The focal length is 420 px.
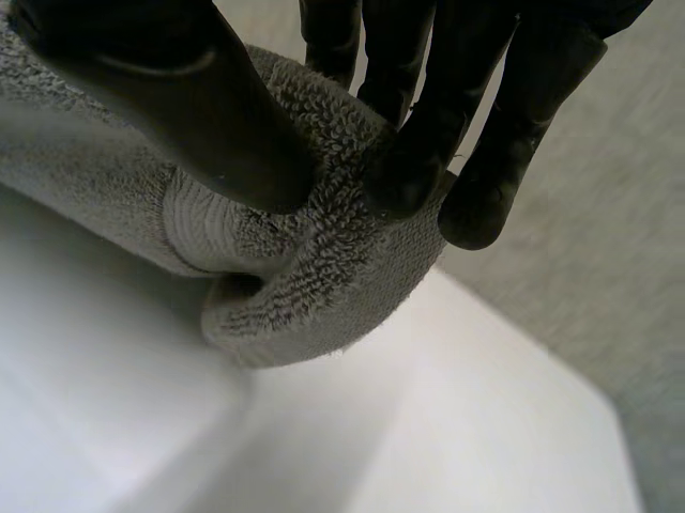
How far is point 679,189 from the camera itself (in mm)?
520

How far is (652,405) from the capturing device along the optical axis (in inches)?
23.71

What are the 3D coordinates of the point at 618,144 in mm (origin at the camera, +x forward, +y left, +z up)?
(536, -359, 139)

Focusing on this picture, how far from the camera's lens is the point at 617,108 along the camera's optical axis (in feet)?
1.728

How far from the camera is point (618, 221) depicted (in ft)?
1.838

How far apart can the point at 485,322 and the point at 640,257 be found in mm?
220

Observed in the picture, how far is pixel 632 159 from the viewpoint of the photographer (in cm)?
53.4

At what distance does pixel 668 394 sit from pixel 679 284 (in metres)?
0.165

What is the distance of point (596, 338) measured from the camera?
61.5 centimetres

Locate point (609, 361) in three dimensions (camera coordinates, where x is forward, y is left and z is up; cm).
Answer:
(61.4, -39.8, -16.0)

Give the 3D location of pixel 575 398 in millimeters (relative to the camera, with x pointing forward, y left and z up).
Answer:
(564, -319, -196)

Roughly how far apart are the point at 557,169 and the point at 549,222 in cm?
7.6

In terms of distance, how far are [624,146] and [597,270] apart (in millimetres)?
170

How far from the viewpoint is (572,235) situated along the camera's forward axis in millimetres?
591

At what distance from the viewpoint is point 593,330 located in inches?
24.16

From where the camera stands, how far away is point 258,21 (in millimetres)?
697

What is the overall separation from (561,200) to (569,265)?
0.317 feet

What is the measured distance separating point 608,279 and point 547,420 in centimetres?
22.9
